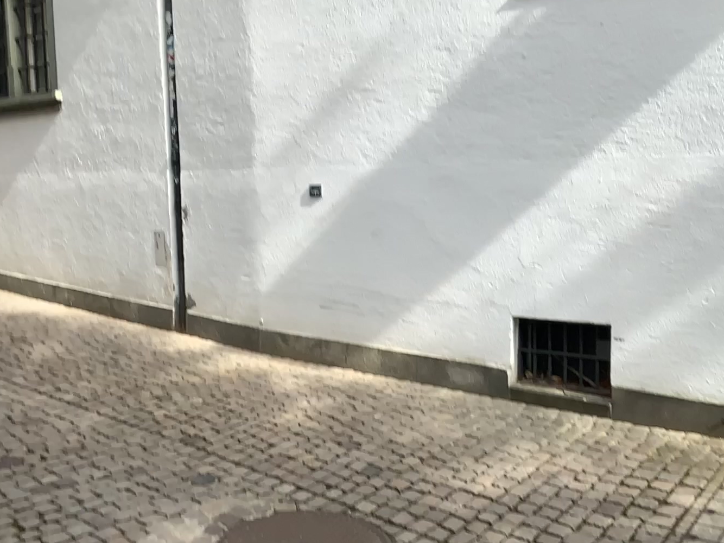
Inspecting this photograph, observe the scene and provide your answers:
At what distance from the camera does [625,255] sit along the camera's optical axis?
4.65 metres

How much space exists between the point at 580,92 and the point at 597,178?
1.57 feet

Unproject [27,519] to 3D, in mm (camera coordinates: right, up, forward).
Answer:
(-1436, -1068, 3783)

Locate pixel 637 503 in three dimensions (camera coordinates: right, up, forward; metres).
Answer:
(1.25, -1.05, 3.88)

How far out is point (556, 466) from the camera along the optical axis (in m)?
4.36

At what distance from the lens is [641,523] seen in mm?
3694

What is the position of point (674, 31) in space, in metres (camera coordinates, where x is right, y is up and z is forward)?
(1.60, 1.23, 4.39)

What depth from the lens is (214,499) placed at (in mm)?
4113

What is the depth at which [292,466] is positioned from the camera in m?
4.54

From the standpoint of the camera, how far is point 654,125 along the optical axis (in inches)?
177

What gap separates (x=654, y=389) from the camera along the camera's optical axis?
15.1 ft

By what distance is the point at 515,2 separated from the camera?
193 inches

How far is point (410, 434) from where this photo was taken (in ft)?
16.2
